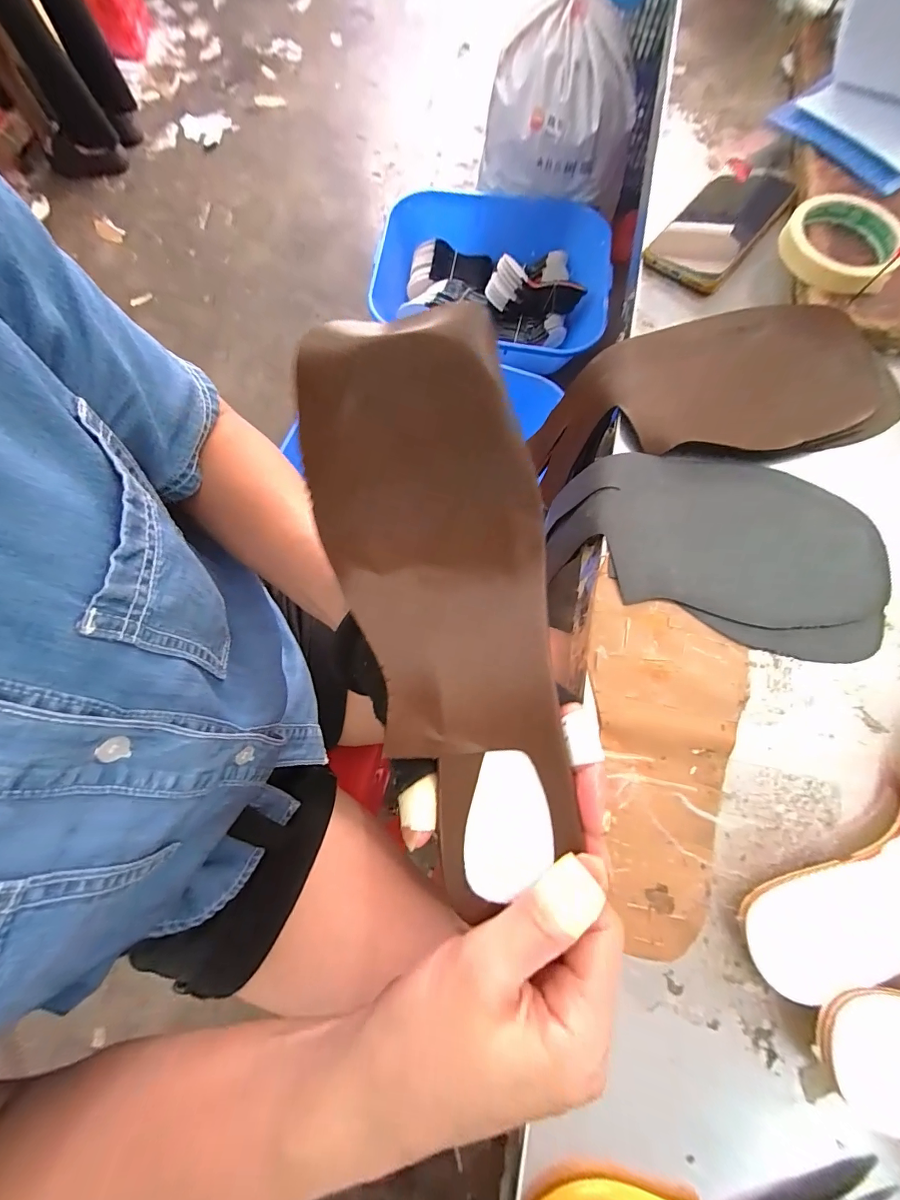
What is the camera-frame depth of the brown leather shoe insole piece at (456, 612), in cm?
17.9
